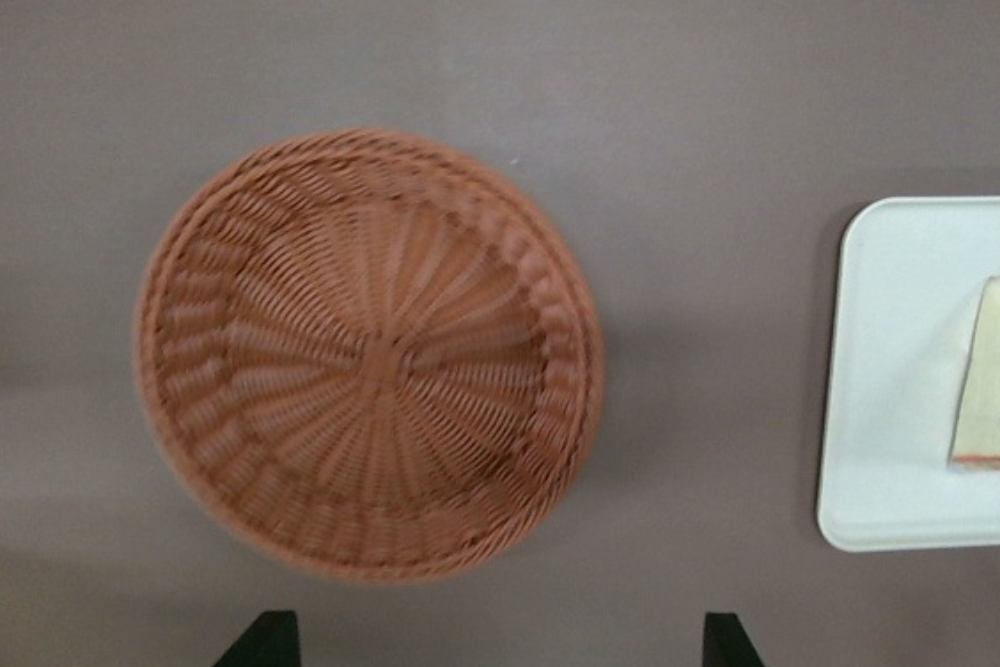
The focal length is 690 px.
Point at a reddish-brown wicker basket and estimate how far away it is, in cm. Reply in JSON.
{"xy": [369, 359], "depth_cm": 47.2}
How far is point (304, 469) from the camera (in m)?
0.494
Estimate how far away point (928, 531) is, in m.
0.545
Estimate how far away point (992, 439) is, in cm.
52.6
